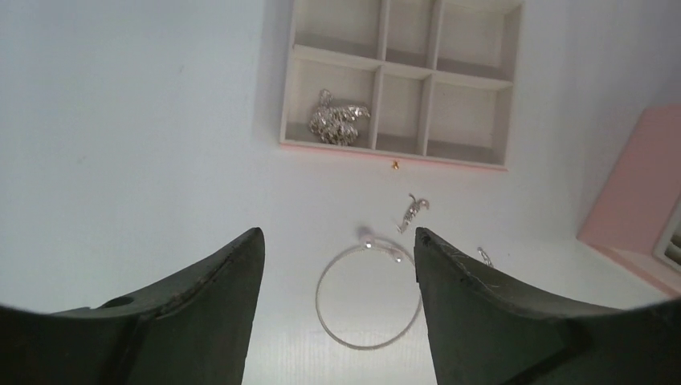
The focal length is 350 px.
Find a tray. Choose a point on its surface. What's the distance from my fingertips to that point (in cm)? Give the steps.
Where the fingertips would meet: at (338, 234), depth ~ 14.9 cm
Tray: at (393, 156), depth ~ 31.7 cm
Ahead = object depth - fingertip depth = 31.7 - 14.9 = 16.8 cm
Right of the fingertips ~ 4.9 cm
Down from the fingertips ~ -5.2 cm
Distance = sqrt(ahead**2 + right**2 + down**2) = sqrt(16.8**2 + 4.9**2 + (-5.2)**2) = 18.3 cm
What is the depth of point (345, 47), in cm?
32.9
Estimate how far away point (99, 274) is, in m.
0.31
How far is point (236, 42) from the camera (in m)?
0.31
